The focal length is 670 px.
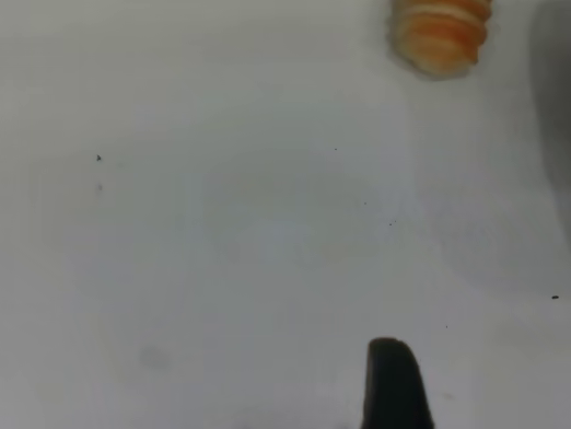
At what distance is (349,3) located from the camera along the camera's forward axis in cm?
47.7

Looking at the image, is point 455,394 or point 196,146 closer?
point 455,394

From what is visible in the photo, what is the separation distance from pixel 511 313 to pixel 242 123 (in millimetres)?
208

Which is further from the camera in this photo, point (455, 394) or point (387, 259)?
point (387, 259)

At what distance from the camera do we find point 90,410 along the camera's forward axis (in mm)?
385

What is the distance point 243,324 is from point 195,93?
16.1cm

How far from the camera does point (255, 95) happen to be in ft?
1.49

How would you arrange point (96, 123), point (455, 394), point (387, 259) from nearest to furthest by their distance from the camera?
1. point (455, 394)
2. point (387, 259)
3. point (96, 123)

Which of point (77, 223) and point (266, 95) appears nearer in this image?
point (77, 223)

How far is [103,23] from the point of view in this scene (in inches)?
18.51

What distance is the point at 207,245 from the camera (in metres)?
0.42

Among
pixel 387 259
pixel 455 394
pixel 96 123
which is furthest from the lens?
pixel 96 123

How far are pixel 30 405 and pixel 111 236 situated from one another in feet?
0.36

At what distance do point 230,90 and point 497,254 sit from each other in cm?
20.4

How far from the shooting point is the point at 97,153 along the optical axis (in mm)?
438

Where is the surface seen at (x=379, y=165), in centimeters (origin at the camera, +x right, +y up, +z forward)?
(6.1, 3.2, 43.6)

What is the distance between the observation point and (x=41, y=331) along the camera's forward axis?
1.312 feet

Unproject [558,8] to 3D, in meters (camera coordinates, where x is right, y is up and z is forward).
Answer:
(0.190, 0.143, 0.476)

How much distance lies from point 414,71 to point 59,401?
30.8 cm

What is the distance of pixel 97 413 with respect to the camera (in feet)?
1.26

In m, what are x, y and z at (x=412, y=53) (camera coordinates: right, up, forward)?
(0.082, 0.104, 0.439)

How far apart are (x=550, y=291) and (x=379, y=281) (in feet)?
0.34

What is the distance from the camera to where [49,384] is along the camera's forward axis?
0.39 metres
